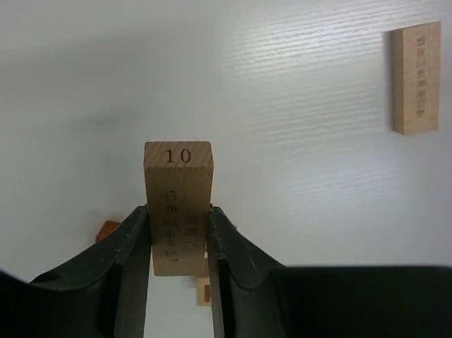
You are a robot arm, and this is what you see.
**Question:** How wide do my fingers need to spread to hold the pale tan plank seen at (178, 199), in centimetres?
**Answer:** 2.5 centimetres

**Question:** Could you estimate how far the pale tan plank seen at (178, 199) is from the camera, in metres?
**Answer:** 0.126 metres

